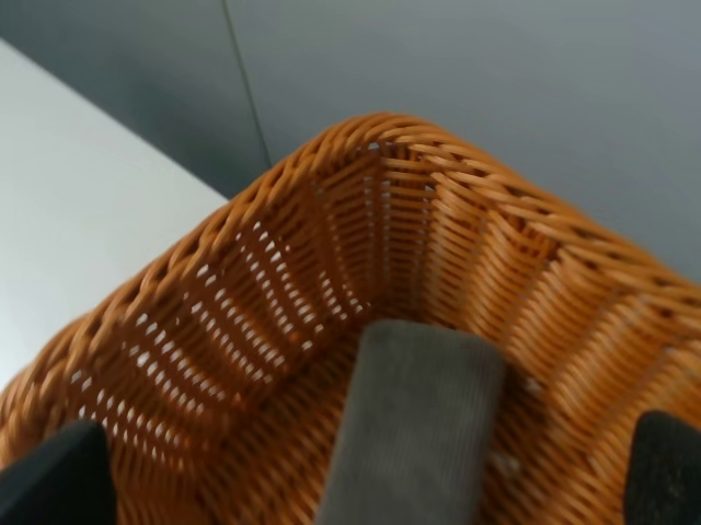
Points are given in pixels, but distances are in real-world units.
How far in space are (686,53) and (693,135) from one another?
41mm

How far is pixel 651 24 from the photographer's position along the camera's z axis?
0.978 feet

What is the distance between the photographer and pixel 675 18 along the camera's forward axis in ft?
0.95

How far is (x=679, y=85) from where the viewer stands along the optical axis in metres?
0.31

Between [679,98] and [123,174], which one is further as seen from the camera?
[123,174]

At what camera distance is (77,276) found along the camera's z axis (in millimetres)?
344

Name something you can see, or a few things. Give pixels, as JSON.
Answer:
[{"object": "basket wall", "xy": [328, 242]}]

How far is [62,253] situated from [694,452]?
0.33m

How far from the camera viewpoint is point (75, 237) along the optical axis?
356mm

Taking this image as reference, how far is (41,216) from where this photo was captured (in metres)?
0.36

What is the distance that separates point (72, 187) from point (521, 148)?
10.14 inches

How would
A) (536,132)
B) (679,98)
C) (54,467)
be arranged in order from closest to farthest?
(54,467) < (679,98) < (536,132)

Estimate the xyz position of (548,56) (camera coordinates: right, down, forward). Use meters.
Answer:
(0.102, -0.108, 0.340)

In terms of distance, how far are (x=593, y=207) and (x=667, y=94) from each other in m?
0.08

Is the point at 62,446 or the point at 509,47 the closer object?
the point at 62,446

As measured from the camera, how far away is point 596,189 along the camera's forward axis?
37.0 cm

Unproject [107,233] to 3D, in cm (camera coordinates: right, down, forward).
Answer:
(-12.9, -1.8, 35.5)

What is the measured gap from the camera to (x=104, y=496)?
0.366 ft
